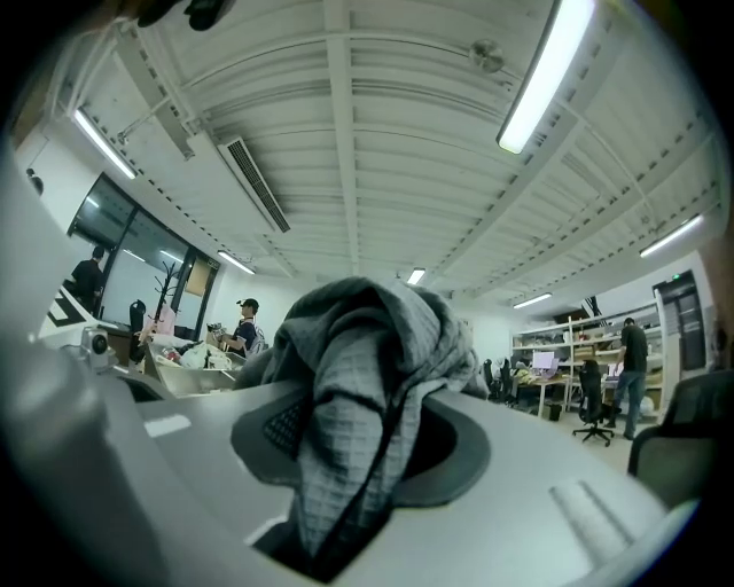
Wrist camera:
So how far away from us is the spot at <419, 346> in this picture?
6.1 cm.
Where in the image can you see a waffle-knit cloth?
<356, 377>
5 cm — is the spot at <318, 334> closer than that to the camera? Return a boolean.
False
